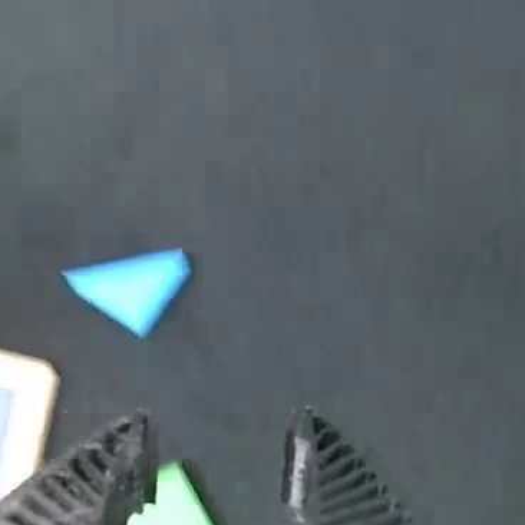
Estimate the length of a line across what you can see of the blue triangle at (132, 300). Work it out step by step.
Actual size ≈ 3.2 cm
Opposite edges: (124, 259), (140, 338)
Size in pixels = √((140 − 124)² + (338 − 259)²) = 81 px
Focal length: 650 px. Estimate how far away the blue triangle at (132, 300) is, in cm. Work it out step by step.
Depth = focal length × actual size ÷ size in pixels = 650 × 3.2 ÷ 81 = 25.7 cm
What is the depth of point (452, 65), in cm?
25.4
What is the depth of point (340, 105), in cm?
25.4
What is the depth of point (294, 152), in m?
0.255
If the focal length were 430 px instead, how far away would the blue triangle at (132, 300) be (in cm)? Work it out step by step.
Depth = focal length × actual size ÷ size in pixels = 430 × 3.2 ÷ 81 = 17.0 cm
